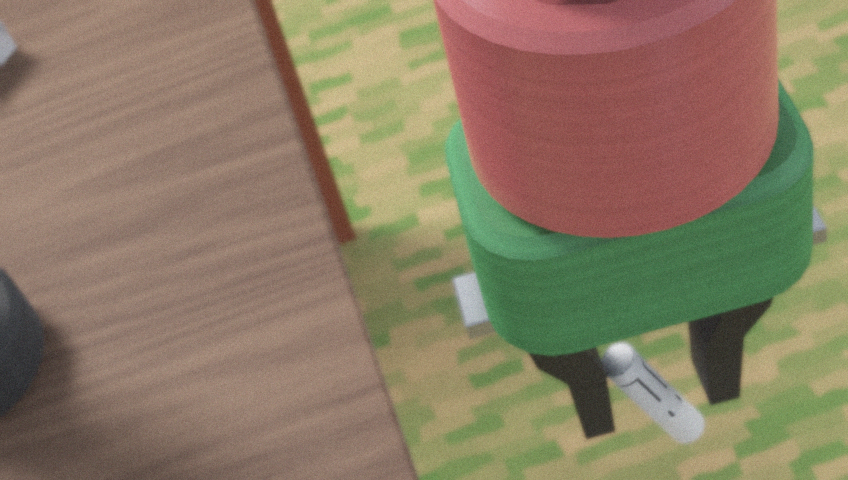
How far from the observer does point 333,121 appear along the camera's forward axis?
68.36 inches

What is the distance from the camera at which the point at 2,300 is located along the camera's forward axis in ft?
2.054

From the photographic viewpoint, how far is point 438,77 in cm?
174.9

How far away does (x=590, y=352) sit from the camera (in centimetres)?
36.4

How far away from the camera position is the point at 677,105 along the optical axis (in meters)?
0.270

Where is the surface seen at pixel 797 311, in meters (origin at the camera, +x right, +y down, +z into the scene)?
(0.397, 0.076, 1.479)

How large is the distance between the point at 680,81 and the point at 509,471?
3.917ft

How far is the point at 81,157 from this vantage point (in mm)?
715

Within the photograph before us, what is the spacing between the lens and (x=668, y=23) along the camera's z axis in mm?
258

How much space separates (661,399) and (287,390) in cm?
26.2

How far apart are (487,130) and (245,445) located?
0.345 meters

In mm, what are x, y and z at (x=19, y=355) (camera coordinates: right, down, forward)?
(-181, 52, 623)

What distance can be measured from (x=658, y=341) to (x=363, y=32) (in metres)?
0.600

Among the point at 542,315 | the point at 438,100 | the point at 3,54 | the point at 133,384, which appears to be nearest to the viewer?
the point at 542,315

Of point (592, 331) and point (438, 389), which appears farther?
point (438, 389)

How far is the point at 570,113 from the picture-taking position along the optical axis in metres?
0.271

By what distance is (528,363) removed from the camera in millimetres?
1497

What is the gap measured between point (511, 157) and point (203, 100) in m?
0.456

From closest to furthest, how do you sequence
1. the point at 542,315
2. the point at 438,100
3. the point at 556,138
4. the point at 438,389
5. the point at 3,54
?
1. the point at 556,138
2. the point at 542,315
3. the point at 3,54
4. the point at 438,389
5. the point at 438,100

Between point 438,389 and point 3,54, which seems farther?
point 438,389

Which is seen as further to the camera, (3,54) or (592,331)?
(3,54)

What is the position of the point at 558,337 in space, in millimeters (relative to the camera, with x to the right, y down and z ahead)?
(31, 23, 324)
